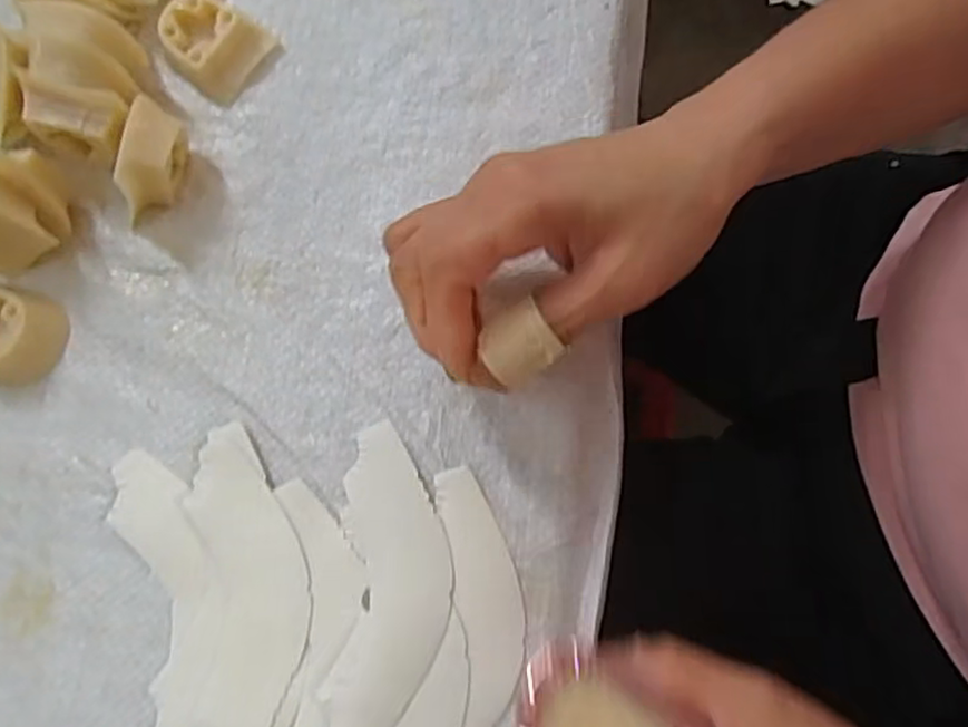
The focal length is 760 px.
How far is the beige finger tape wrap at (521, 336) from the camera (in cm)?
24.2
